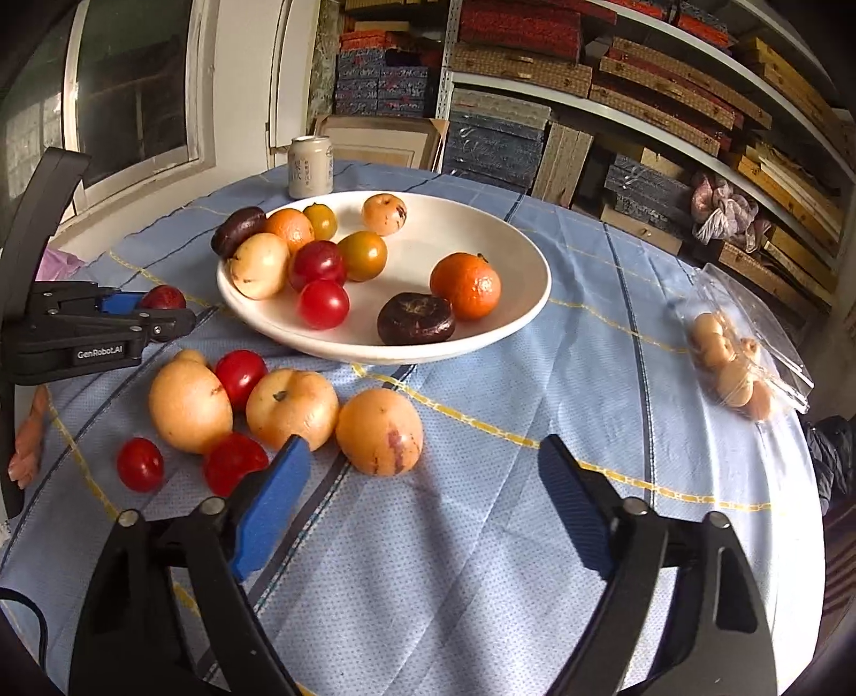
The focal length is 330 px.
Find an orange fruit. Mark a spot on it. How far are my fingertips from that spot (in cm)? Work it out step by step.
Where the fingertips would meet: pixel (426, 442), depth ≈ 12.9 cm
Orange fruit: pixel (378, 431), depth ≈ 13.1 cm
Ahead = object depth − fingertip depth = 13.1 − 12.9 = 0.2 cm
Right of the fingertips ≈ -1.9 cm
Down from the fingertips ≈ -0.4 cm
Total distance = √(ahead² + right² + down²) = √(0.2² + (-1.9)² + (-0.4)²) = 2.0 cm
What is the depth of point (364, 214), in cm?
29.8
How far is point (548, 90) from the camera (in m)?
0.843
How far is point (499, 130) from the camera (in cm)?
104.7
